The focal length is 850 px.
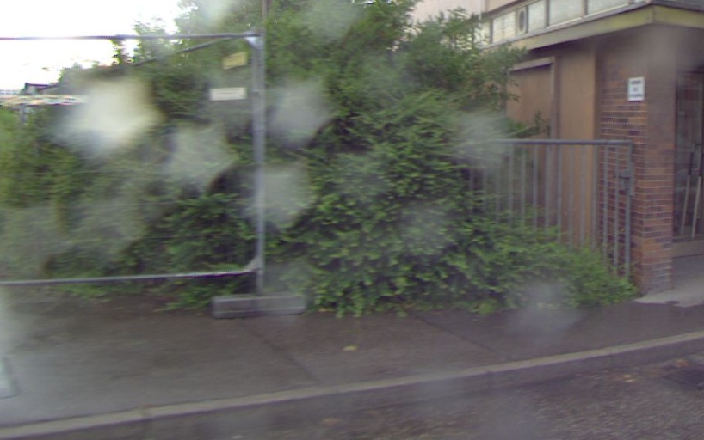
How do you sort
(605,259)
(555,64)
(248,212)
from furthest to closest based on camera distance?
1. (555,64)
2. (605,259)
3. (248,212)

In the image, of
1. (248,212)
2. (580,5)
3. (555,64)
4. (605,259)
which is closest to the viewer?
(248,212)

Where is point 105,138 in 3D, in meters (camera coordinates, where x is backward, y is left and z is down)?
(-7.57, 2.11, -0.68)

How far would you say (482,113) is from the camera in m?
7.77

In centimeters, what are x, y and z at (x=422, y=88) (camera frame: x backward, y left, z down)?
(-729, -61, -109)

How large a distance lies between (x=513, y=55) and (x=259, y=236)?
4870 millimetres

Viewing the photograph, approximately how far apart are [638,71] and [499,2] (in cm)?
448

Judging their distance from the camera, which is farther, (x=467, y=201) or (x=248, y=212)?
(x=467, y=201)

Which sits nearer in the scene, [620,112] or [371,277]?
[371,277]

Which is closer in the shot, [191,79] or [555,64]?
[191,79]

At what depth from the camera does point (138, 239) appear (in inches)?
297

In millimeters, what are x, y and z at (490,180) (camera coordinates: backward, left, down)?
(-7432, -1229, -330)

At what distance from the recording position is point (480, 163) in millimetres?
7276

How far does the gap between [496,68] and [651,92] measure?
213 centimetres

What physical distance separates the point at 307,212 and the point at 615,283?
111 inches

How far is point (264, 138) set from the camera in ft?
23.8

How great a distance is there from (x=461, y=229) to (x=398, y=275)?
70 cm

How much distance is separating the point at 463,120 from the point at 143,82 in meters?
2.73

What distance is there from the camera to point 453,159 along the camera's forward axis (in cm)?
716

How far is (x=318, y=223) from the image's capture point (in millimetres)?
7104

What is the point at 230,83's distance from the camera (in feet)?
21.9

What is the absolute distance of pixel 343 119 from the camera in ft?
23.7

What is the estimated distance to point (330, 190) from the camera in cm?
697
